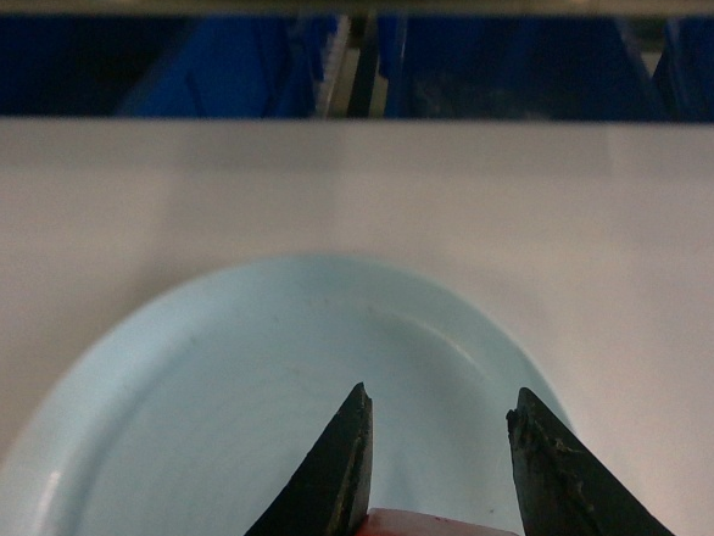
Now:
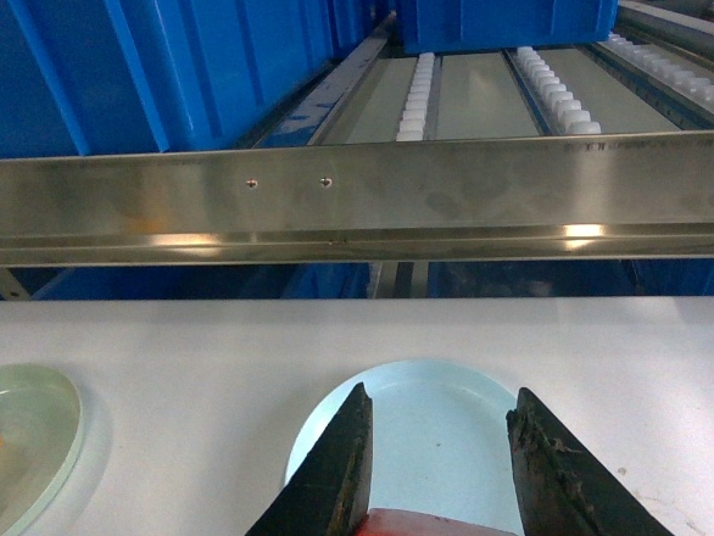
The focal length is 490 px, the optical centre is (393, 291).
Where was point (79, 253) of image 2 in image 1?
out of view
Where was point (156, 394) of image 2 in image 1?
out of view
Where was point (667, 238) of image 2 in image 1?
out of view
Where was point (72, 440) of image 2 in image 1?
out of view
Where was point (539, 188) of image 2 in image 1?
out of view
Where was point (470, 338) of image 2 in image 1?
[435, 203]
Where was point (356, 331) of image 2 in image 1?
[205, 187]
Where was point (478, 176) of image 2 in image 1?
out of view
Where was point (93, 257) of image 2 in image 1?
out of view
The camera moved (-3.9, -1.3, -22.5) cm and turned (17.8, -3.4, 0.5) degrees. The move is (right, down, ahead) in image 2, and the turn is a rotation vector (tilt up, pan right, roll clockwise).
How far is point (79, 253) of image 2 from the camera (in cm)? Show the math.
In image 1: out of view, so can't triangulate
Depth ≈ 43.3 cm
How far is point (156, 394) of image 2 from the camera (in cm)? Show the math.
In image 1: out of view, so can't triangulate
Depth ≈ 42.6 cm
